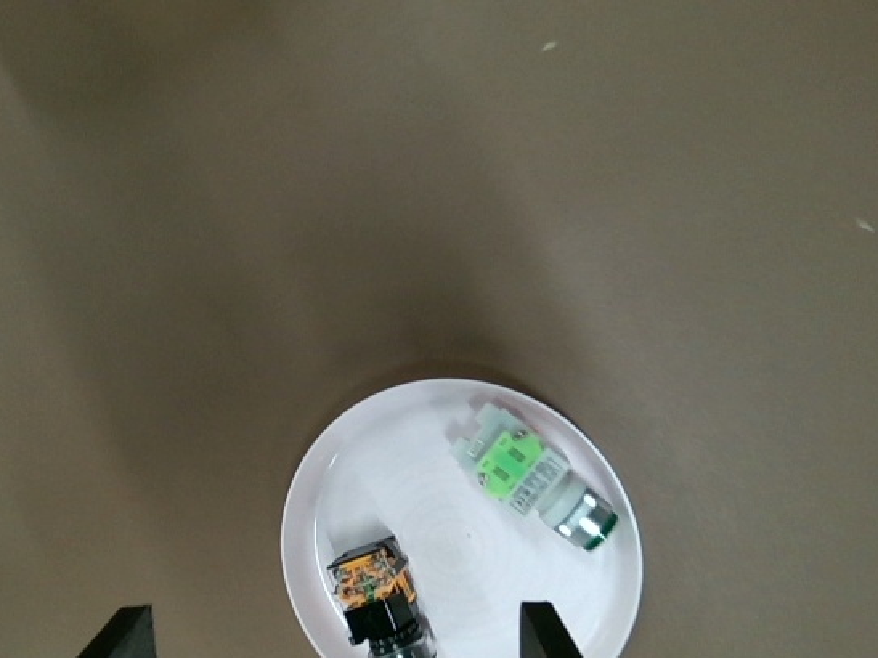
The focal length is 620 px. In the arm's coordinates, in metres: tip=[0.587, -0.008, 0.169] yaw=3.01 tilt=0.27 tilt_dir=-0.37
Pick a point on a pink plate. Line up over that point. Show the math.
Pink plate: pixel (342, 485)
Where the gripper would land: (435, 484)
Offset right in the picture ≈ -0.051 m
Offset up in the picture ≈ -0.002 m
Picture right, in the arm's axes = (cos(yaw), sin(yaw)) = (cos(3.01), sin(3.01)) = (-0.991, 0.131)
Picture up, in the arm's axes = (-sin(yaw), cos(yaw)) = (-0.131, -0.991)
Move = offset right * picture right + offset up * picture up = -0.051 * (-0.991, 0.131) + (-0.002) * (-0.131, -0.991) = (0.051, -0.005) m
Target = tip + move = (0.587, -0.008) + (0.051, -0.005) = (0.638, -0.013) m
Length of the move = sqrt(0.051^2 + (-0.005)^2) = 0.051 m
Lined up already (within 0.02 m)? 0.051 >= 0.02, so no
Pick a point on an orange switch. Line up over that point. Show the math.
Orange switch: pixel (382, 610)
Where the gripper would land: (435, 484)
Offset right in the picture ≈ -0.023 m
Offset up in the picture ≈ -0.060 m
Picture right, in the arm's axes = (cos(yaw), sin(yaw)) = (cos(3.01), sin(3.01)) = (-0.991, 0.131)
Picture up, in the arm's axes = (-sin(yaw), cos(yaw)) = (-0.131, -0.991)
Move = offset right * picture right + offset up * picture up = -0.023 * (-0.991, 0.131) + (-0.060) * (-0.131, -0.991) = (0.031, 0.056) m
Target = tip + move = (0.587, -0.008) + (0.031, 0.056) = (0.618, 0.048) m
Length of the move = sqrt(0.031^2 + 0.056^2) = 0.064 m
Lined up already (within 0.02 m)? 0.064 >= 0.02, so no
